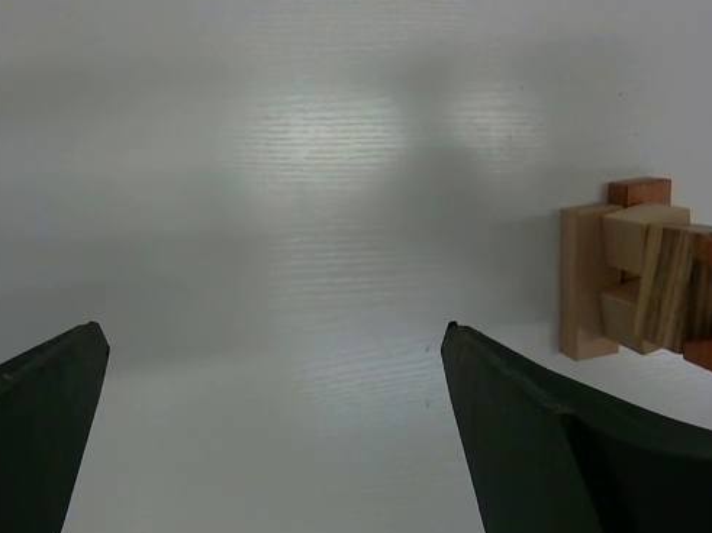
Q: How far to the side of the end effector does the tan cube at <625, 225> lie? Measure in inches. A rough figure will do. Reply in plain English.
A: Estimate: 7 in right.
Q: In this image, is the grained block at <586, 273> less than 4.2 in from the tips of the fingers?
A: no
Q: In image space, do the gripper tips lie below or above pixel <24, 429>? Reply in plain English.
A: The gripper tips appear above pixel <24, 429> in the 2D image.
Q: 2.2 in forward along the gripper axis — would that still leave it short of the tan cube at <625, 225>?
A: yes
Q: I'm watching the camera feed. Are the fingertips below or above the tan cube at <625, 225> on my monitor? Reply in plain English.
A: In the picture, the fingertips are below the tan cube at <625, 225>.
